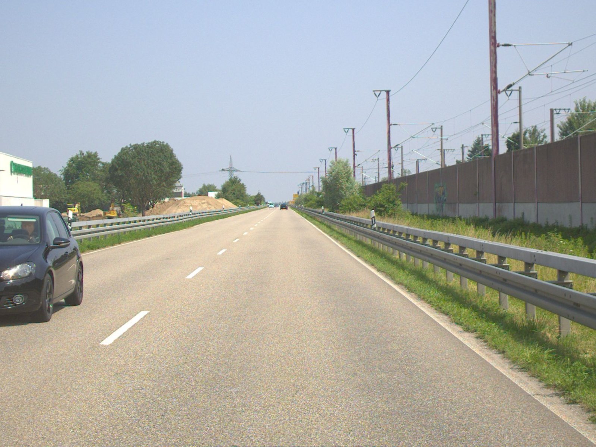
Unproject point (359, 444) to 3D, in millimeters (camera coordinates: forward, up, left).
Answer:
(8052, -1384, -387)

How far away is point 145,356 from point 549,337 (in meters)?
4.47

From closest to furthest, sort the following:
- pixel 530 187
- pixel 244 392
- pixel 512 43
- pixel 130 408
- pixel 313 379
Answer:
1. pixel 130 408
2. pixel 244 392
3. pixel 313 379
4. pixel 530 187
5. pixel 512 43

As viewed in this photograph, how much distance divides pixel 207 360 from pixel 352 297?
320 inches

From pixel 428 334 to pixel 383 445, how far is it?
6.78 metres

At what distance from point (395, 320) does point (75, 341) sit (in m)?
4.61

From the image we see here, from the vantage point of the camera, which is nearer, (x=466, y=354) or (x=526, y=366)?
(x=526, y=366)

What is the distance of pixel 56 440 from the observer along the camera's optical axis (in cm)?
812

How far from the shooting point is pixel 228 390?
10296mm

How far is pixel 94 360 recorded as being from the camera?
12.2 m

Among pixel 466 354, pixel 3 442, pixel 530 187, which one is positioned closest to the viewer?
pixel 3 442

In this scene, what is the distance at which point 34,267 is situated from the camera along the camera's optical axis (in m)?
16.6

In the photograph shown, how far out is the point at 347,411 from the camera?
30.6ft

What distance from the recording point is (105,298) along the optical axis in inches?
771

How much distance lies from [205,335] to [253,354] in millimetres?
1825

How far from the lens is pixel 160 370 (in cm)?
1152

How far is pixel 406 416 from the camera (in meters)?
9.24

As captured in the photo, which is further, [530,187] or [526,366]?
[530,187]

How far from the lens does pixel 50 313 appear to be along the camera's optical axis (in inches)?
675

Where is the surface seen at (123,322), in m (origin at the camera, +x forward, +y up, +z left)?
(15.94, -1.23, 2.18)

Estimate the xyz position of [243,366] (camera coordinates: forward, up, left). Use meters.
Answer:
(11.96, -1.33, 0.51)

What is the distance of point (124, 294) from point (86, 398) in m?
10.7

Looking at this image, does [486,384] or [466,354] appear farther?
[466,354]
